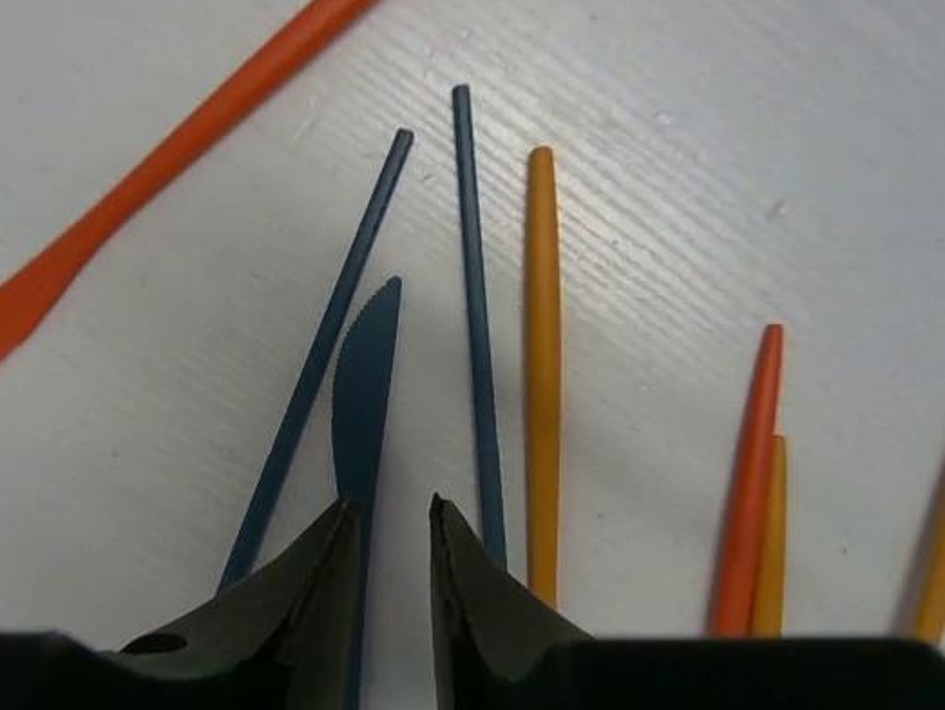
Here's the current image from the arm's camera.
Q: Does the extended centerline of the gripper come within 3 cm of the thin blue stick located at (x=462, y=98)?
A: nope
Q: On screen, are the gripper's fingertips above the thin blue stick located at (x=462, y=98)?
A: nope
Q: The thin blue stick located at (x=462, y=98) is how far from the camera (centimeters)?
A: 16.2 cm
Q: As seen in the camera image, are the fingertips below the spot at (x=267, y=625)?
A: nope
